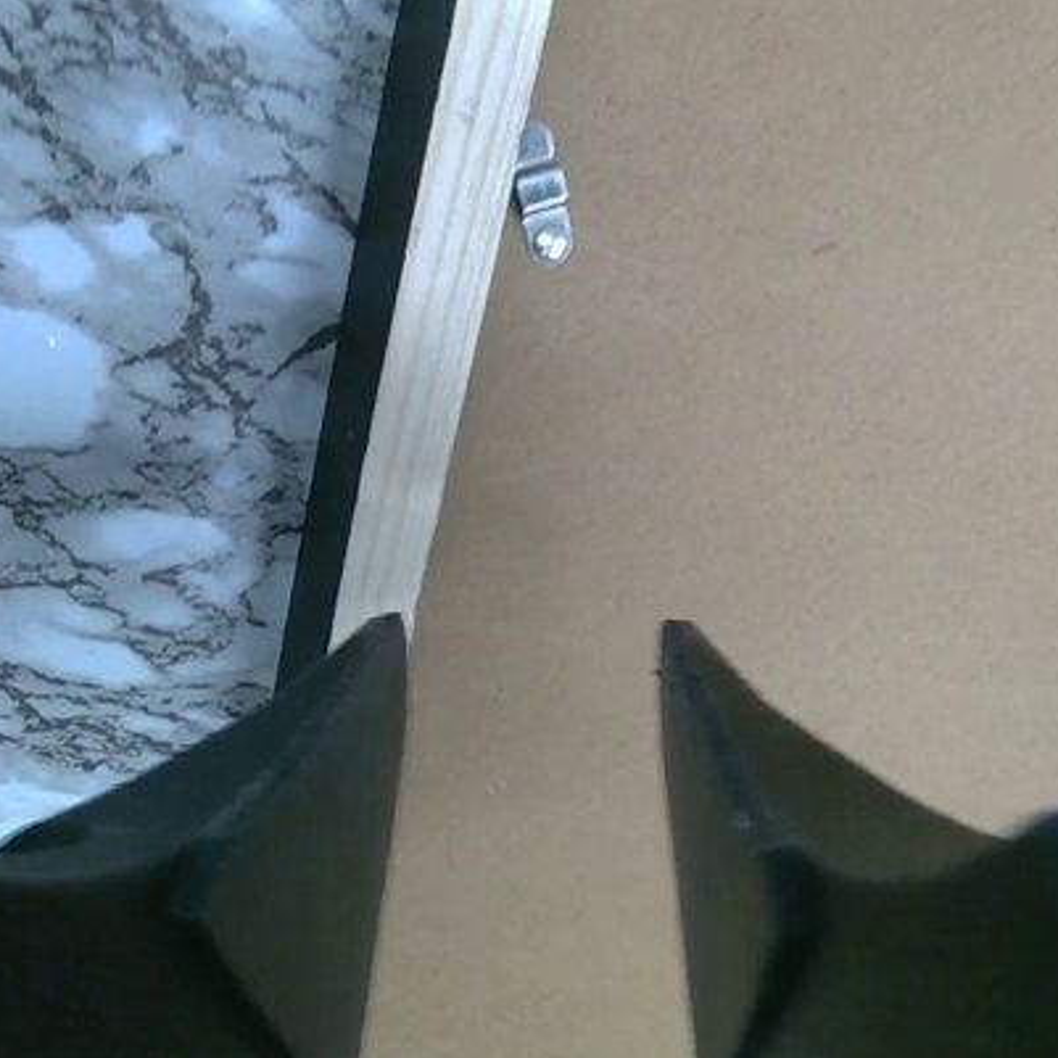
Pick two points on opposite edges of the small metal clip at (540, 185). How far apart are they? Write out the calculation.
True span ≈ 2.4 cm
Opposite edges: (532, 119), (550, 263)
Span in pixels = √((550 - 532)² + (263 - 119)²) = 145 px
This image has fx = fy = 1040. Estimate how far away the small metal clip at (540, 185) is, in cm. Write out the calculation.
Depth = focal length · true span / span in pixels = 1040 · 2.4 / 145 = 17.2 cm
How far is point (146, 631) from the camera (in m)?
0.17
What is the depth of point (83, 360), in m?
0.15
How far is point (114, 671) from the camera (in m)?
0.17
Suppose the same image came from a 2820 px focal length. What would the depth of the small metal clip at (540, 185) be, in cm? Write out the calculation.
Depth = focal length · true span / span in pixels = 2820 · 2.4 / 145 = 46.7 cm
